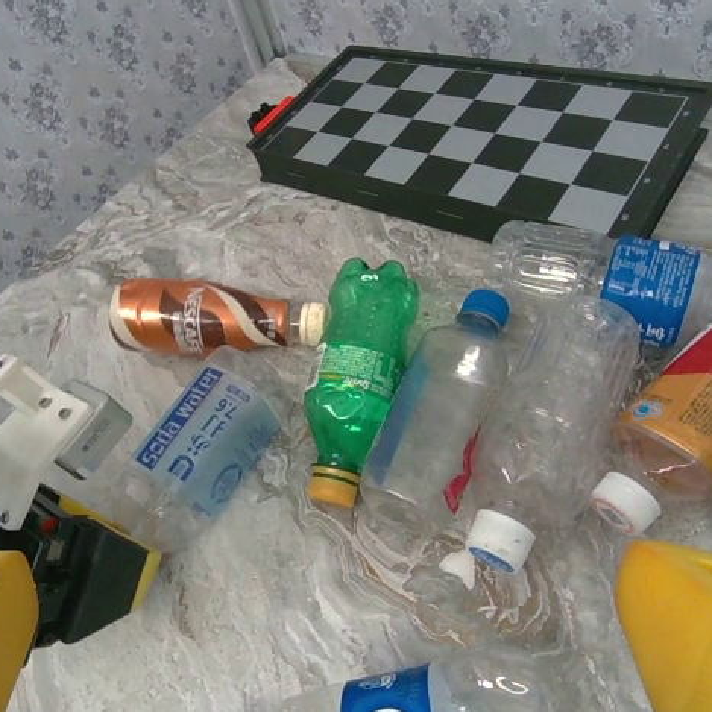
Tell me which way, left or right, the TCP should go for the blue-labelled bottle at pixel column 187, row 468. left
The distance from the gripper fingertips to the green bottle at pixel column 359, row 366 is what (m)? 0.271
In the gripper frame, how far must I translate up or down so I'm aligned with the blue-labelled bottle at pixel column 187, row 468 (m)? 0.142 down
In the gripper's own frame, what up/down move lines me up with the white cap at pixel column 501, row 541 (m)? 0.138 down
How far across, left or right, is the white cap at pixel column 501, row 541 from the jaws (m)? 0.090 right
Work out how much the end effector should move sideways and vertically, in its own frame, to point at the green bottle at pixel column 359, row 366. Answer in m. 0.024 right, then 0.091 down
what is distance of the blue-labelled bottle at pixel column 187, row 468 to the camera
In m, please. 0.354
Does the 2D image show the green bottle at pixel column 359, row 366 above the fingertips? yes
